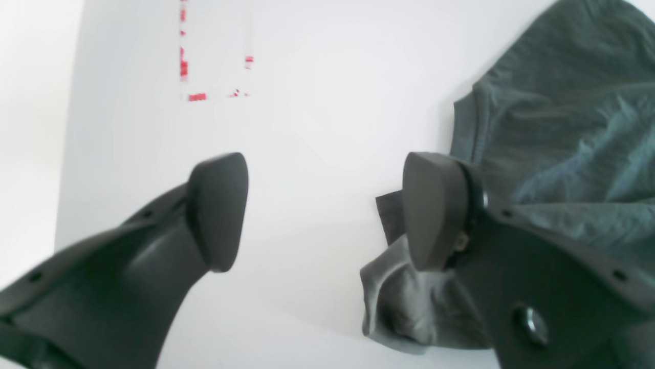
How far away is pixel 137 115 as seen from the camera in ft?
1.061

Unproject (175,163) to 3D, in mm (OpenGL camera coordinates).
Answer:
(-170, 26, -300)

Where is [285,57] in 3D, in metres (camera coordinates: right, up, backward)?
(-0.050, 0.138, -0.295)

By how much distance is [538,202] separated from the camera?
0.689 ft

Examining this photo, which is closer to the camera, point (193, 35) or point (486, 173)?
point (486, 173)

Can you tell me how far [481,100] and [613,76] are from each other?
9.8cm

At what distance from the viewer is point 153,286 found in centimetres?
6.6

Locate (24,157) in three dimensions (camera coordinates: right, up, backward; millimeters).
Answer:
(-385, 38, -339)

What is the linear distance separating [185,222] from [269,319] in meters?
0.203

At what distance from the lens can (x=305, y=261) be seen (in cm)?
25.1

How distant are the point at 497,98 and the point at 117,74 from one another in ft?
1.394

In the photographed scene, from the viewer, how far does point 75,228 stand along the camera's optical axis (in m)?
0.313

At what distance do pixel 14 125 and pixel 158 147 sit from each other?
212mm

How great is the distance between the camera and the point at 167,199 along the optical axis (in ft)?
0.262

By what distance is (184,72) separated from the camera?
12.57 inches

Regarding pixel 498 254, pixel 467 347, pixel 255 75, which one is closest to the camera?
pixel 498 254

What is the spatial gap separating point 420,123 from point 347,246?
0.128 metres

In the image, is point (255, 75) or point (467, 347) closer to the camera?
point (467, 347)

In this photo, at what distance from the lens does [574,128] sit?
0.207 metres

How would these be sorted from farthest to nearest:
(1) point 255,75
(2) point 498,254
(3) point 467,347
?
(1) point 255,75
(3) point 467,347
(2) point 498,254

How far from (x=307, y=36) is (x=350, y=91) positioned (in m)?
0.083

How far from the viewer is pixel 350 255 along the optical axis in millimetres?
244

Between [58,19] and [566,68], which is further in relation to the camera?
[58,19]
